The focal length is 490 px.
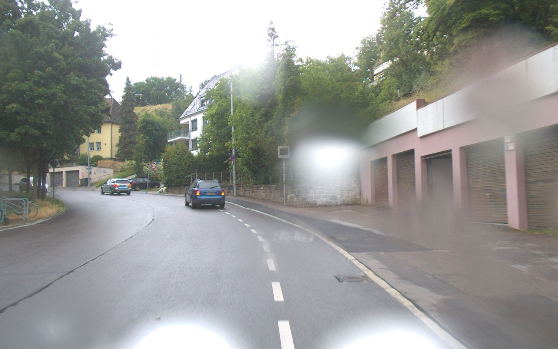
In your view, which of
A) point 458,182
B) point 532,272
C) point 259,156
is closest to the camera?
point 532,272

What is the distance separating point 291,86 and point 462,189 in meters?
14.7

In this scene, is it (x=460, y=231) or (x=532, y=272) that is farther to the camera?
(x=460, y=231)

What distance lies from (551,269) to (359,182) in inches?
734

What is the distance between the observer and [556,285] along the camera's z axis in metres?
6.56

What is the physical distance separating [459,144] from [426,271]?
9.23 meters

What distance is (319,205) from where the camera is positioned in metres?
26.5

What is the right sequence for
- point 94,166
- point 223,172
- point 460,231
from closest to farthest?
point 460,231, point 223,172, point 94,166

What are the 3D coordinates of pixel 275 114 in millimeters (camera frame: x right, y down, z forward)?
(-210, -3499, 29838)

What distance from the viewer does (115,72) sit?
87.6 feet

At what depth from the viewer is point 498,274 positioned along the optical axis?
24.3ft

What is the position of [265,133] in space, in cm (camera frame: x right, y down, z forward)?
(-87, -254, 3154)

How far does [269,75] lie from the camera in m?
32.6

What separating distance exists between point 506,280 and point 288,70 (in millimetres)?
23050

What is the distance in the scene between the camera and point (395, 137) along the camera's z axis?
21.4 meters

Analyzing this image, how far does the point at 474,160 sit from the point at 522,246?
609 centimetres

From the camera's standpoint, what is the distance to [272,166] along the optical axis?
2973 centimetres

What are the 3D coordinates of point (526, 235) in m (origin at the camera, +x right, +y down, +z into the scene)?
(5.71, 1.35, 11.25)

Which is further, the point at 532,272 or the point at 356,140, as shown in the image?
the point at 356,140

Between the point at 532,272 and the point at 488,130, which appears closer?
the point at 532,272

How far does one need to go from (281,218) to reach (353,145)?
8.67m

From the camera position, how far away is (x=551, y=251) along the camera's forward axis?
9130 mm

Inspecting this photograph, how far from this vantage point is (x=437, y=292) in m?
6.33
